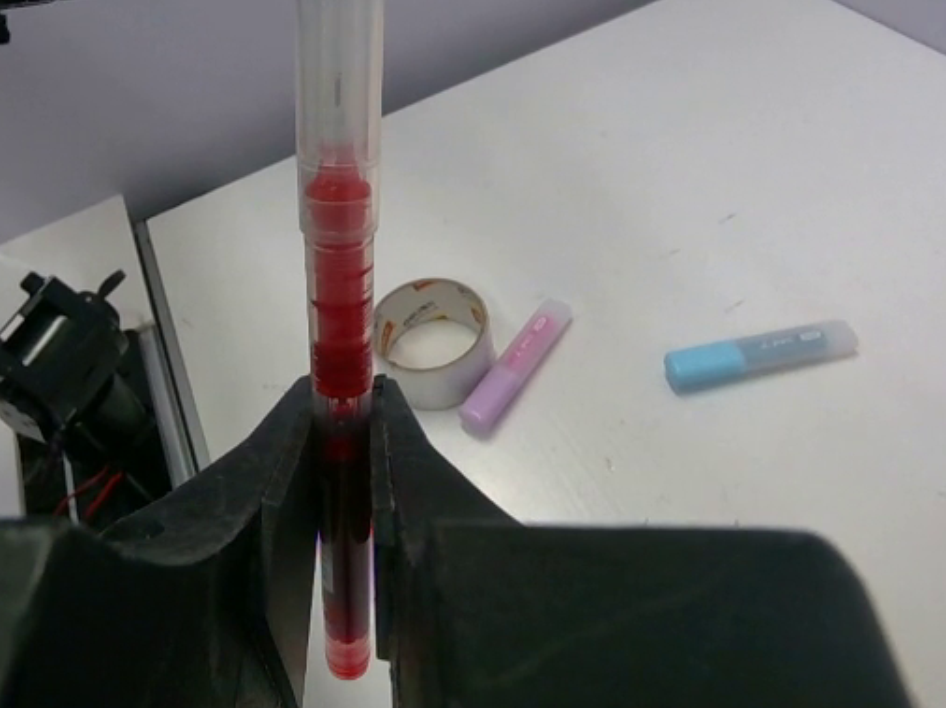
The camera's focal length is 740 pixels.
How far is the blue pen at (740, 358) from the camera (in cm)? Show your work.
True size ≈ 12.4 cm
Edge pixels: (666, 374), (854, 336)
Size in the image = √((854 - 666)² + (374 - 336)²) = 192 px
Distance = focal length × true size / size in the image = 740 × 12.4 / 192 = 47.8 cm
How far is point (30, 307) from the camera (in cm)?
43.8
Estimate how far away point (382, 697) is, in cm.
39.7
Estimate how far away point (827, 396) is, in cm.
45.2
